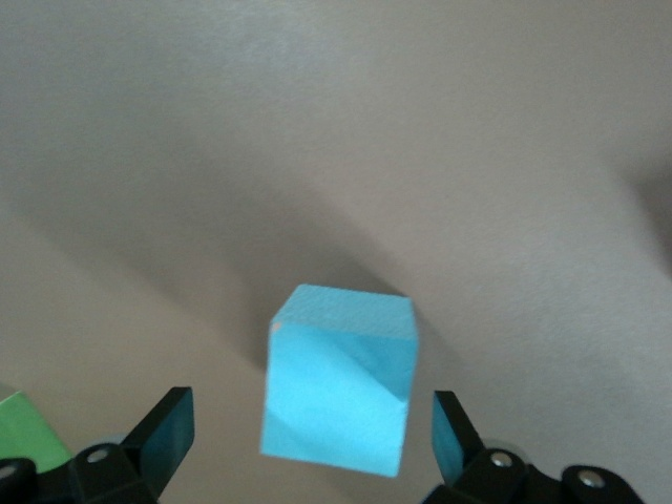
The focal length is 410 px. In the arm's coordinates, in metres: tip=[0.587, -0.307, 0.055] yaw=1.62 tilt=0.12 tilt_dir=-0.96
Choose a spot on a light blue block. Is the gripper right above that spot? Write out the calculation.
Light blue block: at (338, 384)
Spot straight below the gripper: (314, 409)
Error right in the picture: about 0.010 m
Error up in the picture: about 0.012 m
Picture right, in the arm's axes = (cos(yaw), sin(yaw)) = (cos(1.62), sin(1.62)) = (-0.049, 0.999)
Picture up, in the arm's axes = (-sin(yaw), cos(yaw)) = (-0.999, -0.049)
Move = error right * picture right + error up * picture up = 0.010 * (-0.049, 0.999) + 0.012 * (-0.999, -0.049) = (-0.012, 0.009) m
Target = tip + move = (0.587, -0.307) + (-0.012, 0.009) = (0.575, -0.298) m
Length of the move = sqrt((-0.012)^2 + 0.009^2) = 0.015 m
Lined up (within 0.02 m)? 0.015 < 0.02, so yes
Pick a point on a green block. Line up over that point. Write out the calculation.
Green block: at (21, 432)
Spot straight below the gripper: (314, 409)
Error right in the picture: about -0.187 m
Error up in the picture: about -0.049 m
Picture right, in the arm's axes = (cos(yaw), sin(yaw)) = (cos(1.62), sin(1.62)) = (-0.049, 0.999)
Picture up, in the arm's axes = (-sin(yaw), cos(yaw)) = (-0.999, -0.049)
Move = error right * picture right + error up * picture up = -0.187 * (-0.049, 0.999) + (-0.049) * (-0.999, -0.049) = (0.058, -0.184) m
Target = tip + move = (0.587, -0.307) + (0.058, -0.184) = (0.645, -0.491) m
Length of the move = sqrt(0.058^2 + (-0.184)^2) = 0.193 m
Lined up before moving (within 0.02 m)? 0.193 >= 0.02, so no
